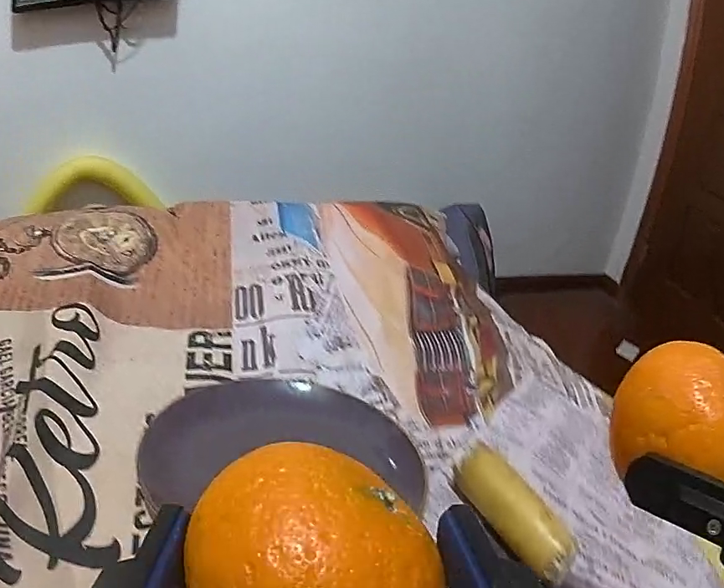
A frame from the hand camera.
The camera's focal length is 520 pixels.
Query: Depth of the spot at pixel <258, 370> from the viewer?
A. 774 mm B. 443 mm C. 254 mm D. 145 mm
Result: B
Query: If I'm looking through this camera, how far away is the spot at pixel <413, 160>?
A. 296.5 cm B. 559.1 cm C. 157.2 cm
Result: C
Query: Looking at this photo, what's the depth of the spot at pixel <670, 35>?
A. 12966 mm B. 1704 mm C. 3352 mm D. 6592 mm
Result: B
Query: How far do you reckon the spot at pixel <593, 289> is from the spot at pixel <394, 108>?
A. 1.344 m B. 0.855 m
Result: A
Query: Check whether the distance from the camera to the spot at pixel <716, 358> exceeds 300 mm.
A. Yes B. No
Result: B
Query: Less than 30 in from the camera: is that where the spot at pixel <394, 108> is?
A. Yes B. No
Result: B
